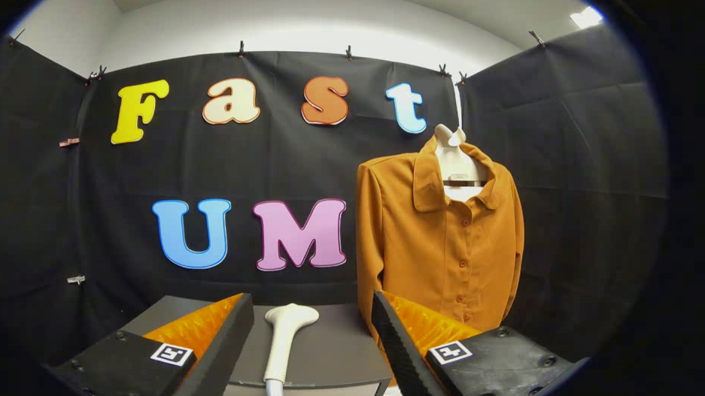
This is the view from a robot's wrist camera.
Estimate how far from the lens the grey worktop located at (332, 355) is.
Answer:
36.3 cm
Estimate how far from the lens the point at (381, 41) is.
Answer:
107.5 cm
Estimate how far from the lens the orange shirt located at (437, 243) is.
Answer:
45.6 cm
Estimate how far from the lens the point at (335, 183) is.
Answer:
95.5 cm
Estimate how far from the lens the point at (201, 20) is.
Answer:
75.1 cm
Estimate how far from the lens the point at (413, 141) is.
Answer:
108.4 cm
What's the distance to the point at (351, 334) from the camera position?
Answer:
44.1 cm
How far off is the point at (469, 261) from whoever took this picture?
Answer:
46.5 cm
